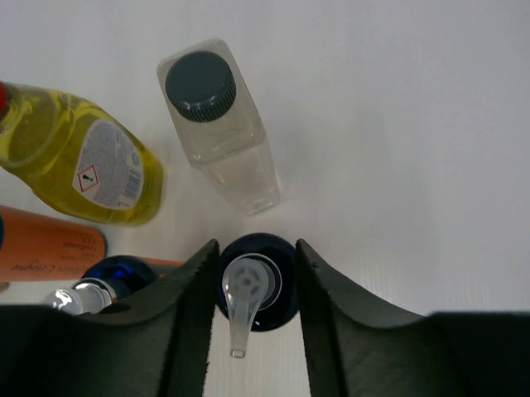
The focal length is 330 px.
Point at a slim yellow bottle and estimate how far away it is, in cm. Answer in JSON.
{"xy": [85, 165], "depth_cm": 23.2}
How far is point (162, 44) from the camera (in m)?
0.387
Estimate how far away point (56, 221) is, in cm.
27.8
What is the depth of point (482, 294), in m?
0.291
